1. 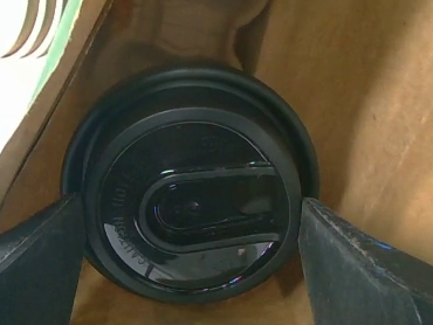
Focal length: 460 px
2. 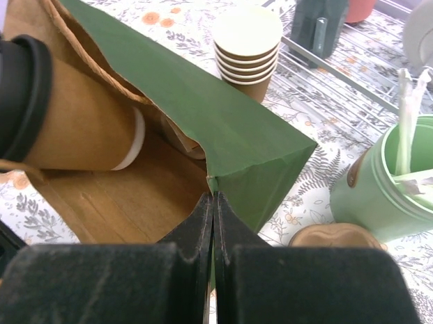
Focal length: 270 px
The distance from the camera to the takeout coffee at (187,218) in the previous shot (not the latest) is 14.8 centimetres.
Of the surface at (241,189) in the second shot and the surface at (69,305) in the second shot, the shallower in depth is the surface at (69,305) in the second shot.
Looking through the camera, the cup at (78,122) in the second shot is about 17.4 centimetres away.
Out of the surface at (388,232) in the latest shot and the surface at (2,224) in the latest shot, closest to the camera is the surface at (388,232) in the latest shot.
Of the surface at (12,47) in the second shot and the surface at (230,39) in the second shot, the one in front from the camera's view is the surface at (12,47) in the second shot.
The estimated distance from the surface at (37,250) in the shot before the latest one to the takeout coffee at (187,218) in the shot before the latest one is 5.6 centimetres.
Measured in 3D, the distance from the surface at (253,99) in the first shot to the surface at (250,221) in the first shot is 3.9 centimetres.
